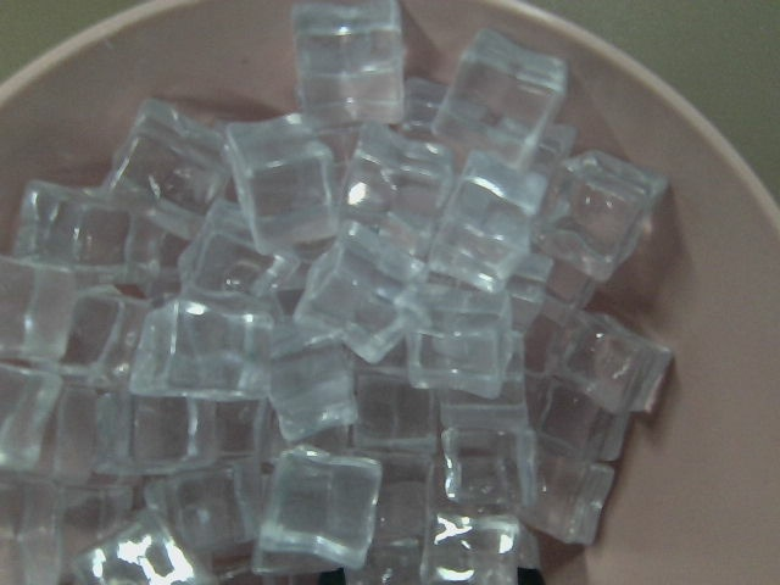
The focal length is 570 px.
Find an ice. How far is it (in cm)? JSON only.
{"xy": [347, 43], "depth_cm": 13.7}
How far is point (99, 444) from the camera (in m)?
0.138
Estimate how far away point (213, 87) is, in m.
0.143
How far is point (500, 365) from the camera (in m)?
0.144
